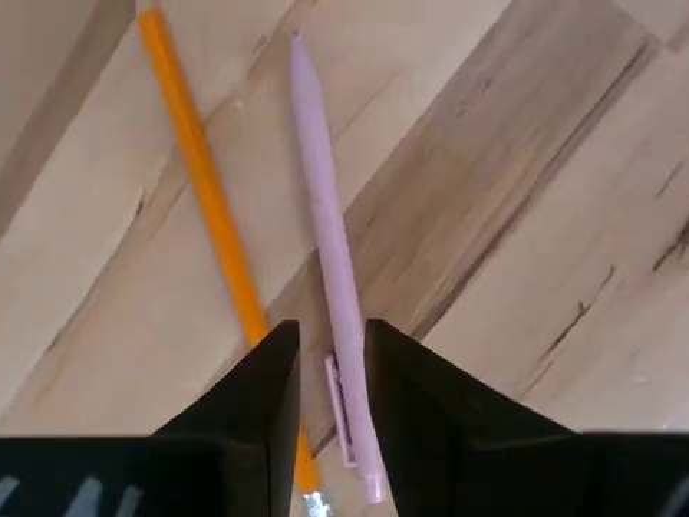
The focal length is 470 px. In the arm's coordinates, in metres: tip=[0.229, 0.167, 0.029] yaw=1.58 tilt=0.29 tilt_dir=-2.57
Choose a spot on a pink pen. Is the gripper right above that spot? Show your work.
Pink pen: pixel (316, 216)
Spot straight below the gripper: (345, 307)
Gap right in the image ≈ -0.010 m
Gap up in the image ≈ 0.028 m
Image right, in the arm's axes = (cos(yaw), sin(yaw)) = (cos(1.58), sin(1.58)) = (-0.009, 1.000)
Image up, in the arm's axes = (-sin(yaw), cos(yaw)) = (-1.000, -0.009)
Move = gap right · image right + gap up · image up = -0.010 · (-0.009, 1.000) + 0.028 · (-1.000, -0.009) = (-0.028, -0.010) m
Target = tip + move = (0.229, 0.167) + (-0.028, -0.010) = (0.201, 0.157) m
Length of the move = √((-0.028)² + (-0.010)²) = 0.030 m
Lined up (within 0.02 m)? 0.030 ≥ 0.02, so no
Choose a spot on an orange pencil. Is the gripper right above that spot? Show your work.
Orange pencil: pixel (201, 171)
Spot straight below the gripper: (345, 307)
Gap right in the image ≈ -0.045 m
Gap up in the image ≈ 0.041 m
Image right, in the arm's axes = (cos(yaw), sin(yaw)) = (cos(1.58), sin(1.58)) = (-0.009, 1.000)
Image up, in the arm's axes = (-sin(yaw), cos(yaw)) = (-1.000, -0.009)
Move = gap right · image right + gap up · image up = -0.045 · (-0.009, 1.000) + 0.041 · (-1.000, -0.009) = (-0.041, -0.045) m
Target = tip + move = (0.229, 0.167) + (-0.041, -0.045) = (0.188, 0.122) m
Length of the move = √((-0.041)² + (-0.045)²) = 0.061 m
Lined up (within 0.02 m)? 0.061 ≥ 0.02, so no
